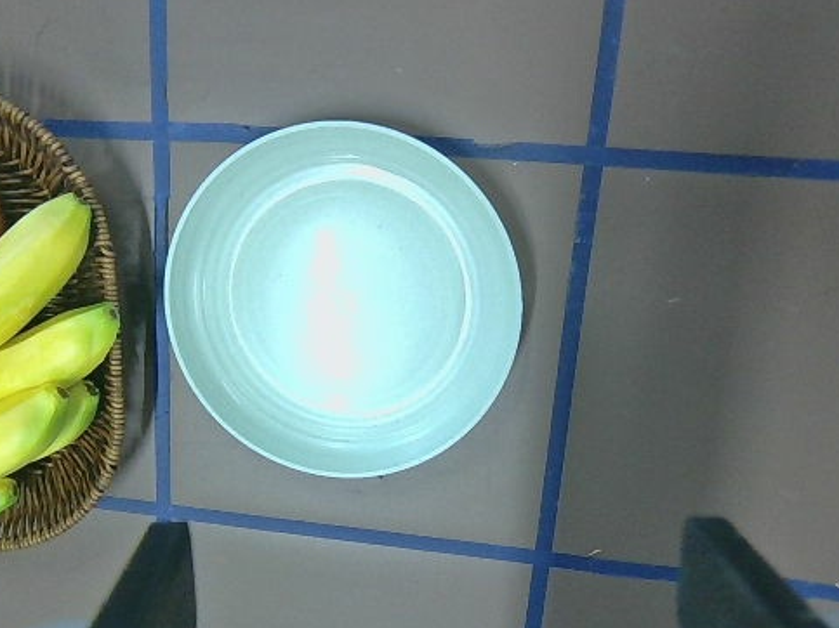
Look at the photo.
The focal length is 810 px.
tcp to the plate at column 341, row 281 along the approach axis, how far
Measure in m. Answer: 0.301 meters or so.
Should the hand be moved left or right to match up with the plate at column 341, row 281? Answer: I'm going with left.
